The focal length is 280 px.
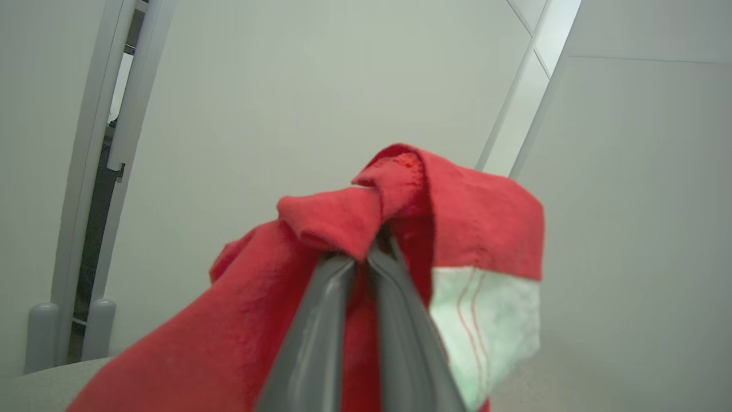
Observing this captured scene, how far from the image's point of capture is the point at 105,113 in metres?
0.41

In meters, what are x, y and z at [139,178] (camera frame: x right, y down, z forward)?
(-0.380, -0.044, 0.460)

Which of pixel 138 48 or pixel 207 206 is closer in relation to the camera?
pixel 138 48

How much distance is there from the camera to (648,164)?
65.0cm

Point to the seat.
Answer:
(35, 389)

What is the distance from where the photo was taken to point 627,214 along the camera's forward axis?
26.11 inches

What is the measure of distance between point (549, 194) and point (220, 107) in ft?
2.80

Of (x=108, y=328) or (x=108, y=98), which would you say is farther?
(x=108, y=328)

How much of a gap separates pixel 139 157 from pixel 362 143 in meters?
0.47

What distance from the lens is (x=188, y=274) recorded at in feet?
1.87

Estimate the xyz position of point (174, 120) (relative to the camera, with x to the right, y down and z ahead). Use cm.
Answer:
(-32.2, -14.1, 46.3)

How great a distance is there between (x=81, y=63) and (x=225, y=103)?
0.652ft

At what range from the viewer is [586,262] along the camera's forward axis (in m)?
0.70

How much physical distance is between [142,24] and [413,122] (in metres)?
0.64

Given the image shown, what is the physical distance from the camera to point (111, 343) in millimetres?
515

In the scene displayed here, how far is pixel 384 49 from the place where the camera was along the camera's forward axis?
2.185 ft

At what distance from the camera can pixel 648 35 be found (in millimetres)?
674

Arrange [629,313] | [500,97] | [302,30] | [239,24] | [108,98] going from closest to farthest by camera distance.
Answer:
[108,98]
[239,24]
[302,30]
[629,313]
[500,97]
